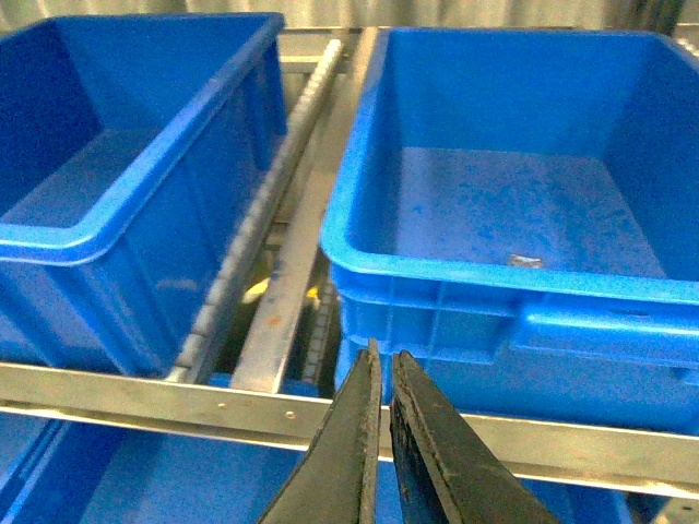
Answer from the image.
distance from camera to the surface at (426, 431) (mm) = 73
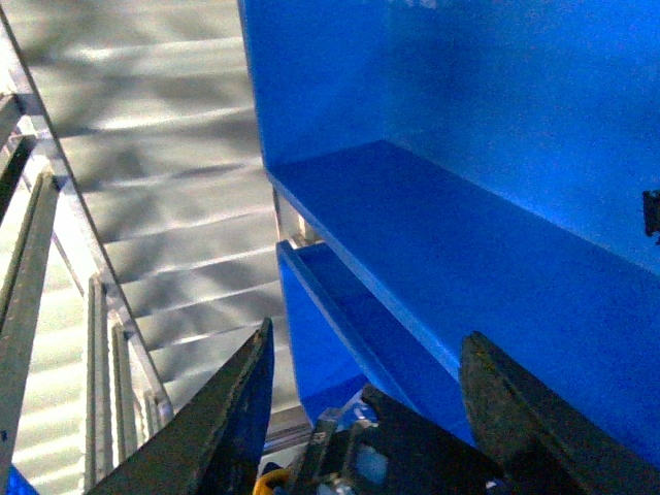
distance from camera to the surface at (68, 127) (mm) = 895
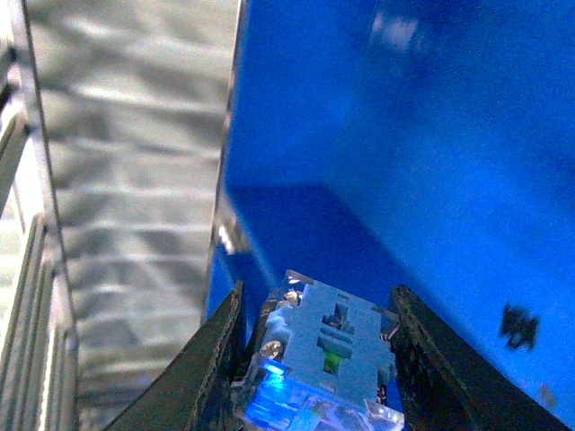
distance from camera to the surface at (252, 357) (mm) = 75
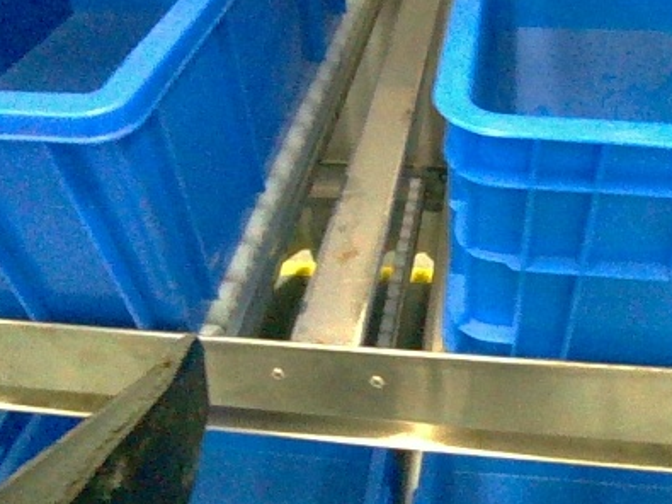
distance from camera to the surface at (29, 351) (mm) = 409
